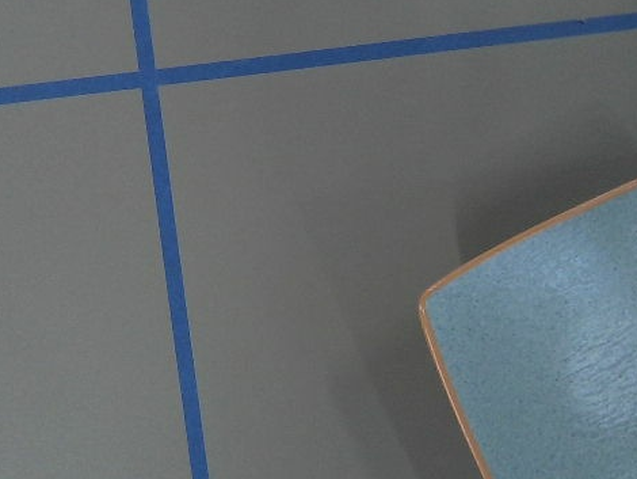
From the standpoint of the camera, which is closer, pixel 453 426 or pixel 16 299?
pixel 16 299

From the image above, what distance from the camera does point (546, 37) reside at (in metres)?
0.398

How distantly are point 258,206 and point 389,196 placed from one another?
3.21 inches

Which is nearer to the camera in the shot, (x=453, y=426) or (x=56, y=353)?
(x=56, y=353)

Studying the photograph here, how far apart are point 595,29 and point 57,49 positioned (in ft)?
1.086

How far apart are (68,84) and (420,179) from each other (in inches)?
8.76

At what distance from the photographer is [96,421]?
0.381 meters

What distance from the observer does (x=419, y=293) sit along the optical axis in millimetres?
397

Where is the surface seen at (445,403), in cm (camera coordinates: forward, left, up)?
(40.2, -7.9, -10.2)

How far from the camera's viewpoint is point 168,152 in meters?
0.377

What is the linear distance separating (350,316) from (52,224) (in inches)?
7.51

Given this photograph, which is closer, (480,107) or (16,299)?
(16,299)

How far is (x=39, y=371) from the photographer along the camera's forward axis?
375 millimetres

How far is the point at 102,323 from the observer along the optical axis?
37.8 centimetres

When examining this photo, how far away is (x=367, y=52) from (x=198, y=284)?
0.578 ft

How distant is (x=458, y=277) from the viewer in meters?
0.332

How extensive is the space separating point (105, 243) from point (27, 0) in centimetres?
15.3

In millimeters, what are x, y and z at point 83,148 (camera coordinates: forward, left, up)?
(371, 142, 55)

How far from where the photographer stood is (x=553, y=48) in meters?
0.398

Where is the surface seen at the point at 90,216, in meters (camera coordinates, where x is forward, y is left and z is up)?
(0.373, 0.139, 0.014)

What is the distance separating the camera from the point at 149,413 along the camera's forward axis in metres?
0.384
